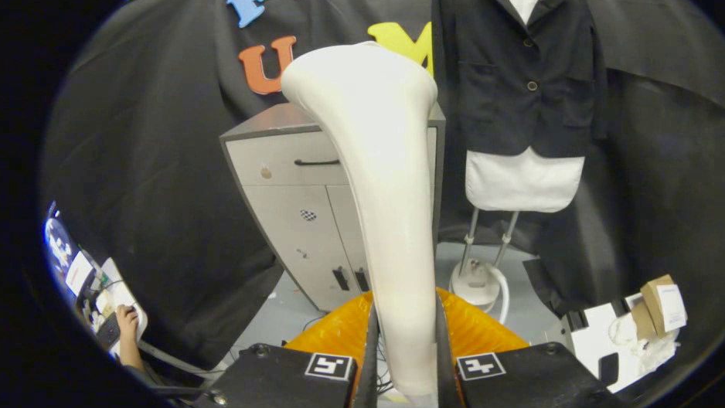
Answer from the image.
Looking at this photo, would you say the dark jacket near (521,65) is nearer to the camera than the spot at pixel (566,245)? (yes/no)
Yes.
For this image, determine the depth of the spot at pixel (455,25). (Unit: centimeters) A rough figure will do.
39 cm.
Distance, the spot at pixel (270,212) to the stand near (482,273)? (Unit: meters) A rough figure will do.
0.99 m.
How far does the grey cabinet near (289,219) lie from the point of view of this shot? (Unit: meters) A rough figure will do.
0.65 m.
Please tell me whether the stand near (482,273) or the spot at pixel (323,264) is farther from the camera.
The stand near (482,273).
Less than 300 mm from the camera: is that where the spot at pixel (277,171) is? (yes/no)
No.
